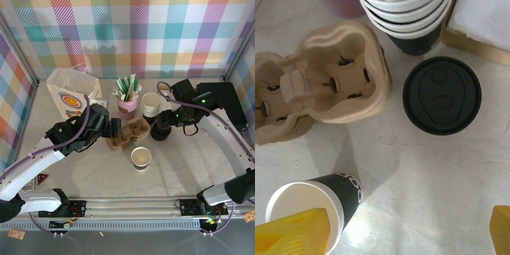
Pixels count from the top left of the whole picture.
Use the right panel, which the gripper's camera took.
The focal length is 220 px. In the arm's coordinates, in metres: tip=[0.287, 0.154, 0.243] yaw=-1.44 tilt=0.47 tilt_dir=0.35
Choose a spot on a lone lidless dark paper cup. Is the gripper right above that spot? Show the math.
Lone lidless dark paper cup: at (312, 200)
Spot straight below the gripper: (425, 159)
Gap right in the image ≈ -0.119 m
Gap up in the image ≈ -0.033 m
Image right, in the arm's axes = (cos(yaw), sin(yaw)) = (cos(-1.44), sin(-1.44)) = (0.130, -0.991)
Image up, in the arm's axes = (-sin(yaw), cos(yaw)) = (0.991, 0.130)
Move = gap right × image right + gap up × image up = -0.119 × (0.130, -0.991) + (-0.033) × (0.991, 0.130) = (-0.048, 0.114) m
Target = tip + move = (0.287, 0.154) + (-0.048, 0.114) = (0.239, 0.268) m
Length of the move = √((-0.048)² + 0.114²) = 0.124 m
Lined up (within 0.02 m)? 0.124 ≥ 0.02, so no
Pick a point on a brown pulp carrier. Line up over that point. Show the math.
Brown pulp carrier: at (306, 85)
Spot straight below the gripper: (425, 159)
Gap right in the image ≈ -0.135 m
Gap up in the image ≈ 0.096 m
Image right, in the arm's axes = (cos(yaw), sin(yaw)) = (cos(-1.44), sin(-1.44)) = (0.130, -0.991)
Image up, in the arm's axes = (-sin(yaw), cos(yaw)) = (0.991, 0.130)
Move = gap right × image right + gap up × image up = -0.135 × (0.130, -0.991) + 0.096 × (0.991, 0.130) = (0.078, 0.146) m
Target = tip + move = (0.287, 0.154) + (0.078, 0.146) = (0.365, 0.300) m
Length of the move = √(0.078² + 0.146²) = 0.166 m
Lined up to begin with (within 0.02 m)? 0.166 ≥ 0.02, so no
